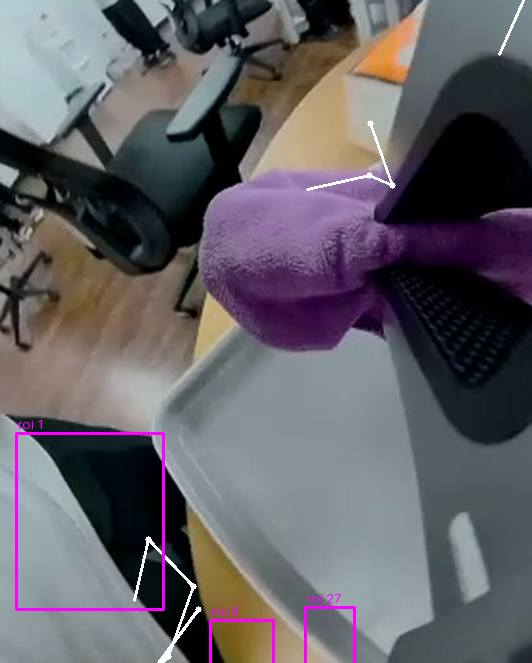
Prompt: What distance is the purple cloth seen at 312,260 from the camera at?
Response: About 10.1 cm

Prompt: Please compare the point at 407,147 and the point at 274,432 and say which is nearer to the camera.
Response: The point at 407,147

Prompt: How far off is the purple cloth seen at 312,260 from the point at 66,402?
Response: About 156.2 cm

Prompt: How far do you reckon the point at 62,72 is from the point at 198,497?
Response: About 375.6 cm

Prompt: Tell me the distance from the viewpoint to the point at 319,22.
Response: About 117.8 cm

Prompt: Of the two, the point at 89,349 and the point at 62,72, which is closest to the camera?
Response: The point at 89,349

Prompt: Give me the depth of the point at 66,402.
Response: About 126.3 cm

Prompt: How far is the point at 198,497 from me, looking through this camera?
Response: About 17.4 cm

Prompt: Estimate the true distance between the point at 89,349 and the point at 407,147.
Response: About 151.2 cm

